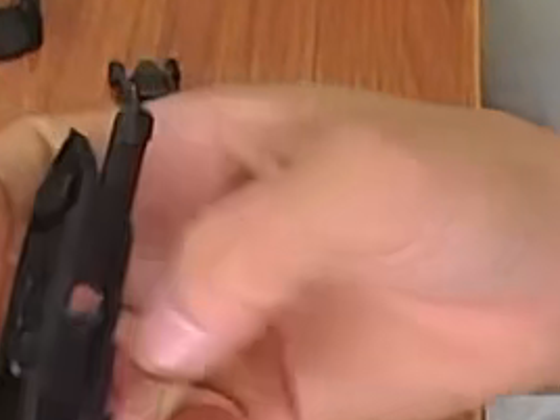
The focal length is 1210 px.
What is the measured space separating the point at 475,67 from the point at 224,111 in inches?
6.84

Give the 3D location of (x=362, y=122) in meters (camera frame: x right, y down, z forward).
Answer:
(0.014, -0.015, 0.210)

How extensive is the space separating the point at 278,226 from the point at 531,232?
52mm

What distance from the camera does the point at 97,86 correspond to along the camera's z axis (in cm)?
33.9

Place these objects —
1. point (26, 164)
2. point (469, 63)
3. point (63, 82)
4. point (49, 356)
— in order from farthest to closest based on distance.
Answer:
1. point (469, 63)
2. point (63, 82)
3. point (26, 164)
4. point (49, 356)

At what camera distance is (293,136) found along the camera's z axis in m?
0.221

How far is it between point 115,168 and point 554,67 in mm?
237

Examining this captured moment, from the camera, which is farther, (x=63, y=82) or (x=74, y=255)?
(x=63, y=82)

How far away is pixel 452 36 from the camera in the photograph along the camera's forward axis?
1.253 ft

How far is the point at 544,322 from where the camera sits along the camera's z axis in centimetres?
23.2

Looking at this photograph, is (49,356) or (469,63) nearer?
(49,356)

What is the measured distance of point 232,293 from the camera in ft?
0.641

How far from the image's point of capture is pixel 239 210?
19.9 centimetres

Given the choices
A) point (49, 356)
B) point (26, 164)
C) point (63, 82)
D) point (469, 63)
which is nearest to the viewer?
point (49, 356)

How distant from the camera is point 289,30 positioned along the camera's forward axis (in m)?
0.365

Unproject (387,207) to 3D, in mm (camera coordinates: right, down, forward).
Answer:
(17, 0, 200)

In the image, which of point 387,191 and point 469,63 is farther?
point 469,63

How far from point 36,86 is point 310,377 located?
14.9 centimetres

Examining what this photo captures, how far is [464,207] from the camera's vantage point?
206 millimetres

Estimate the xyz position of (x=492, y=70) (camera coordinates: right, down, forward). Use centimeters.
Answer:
(6.6, -4.4, 38.9)

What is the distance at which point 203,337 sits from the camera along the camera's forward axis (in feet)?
0.655
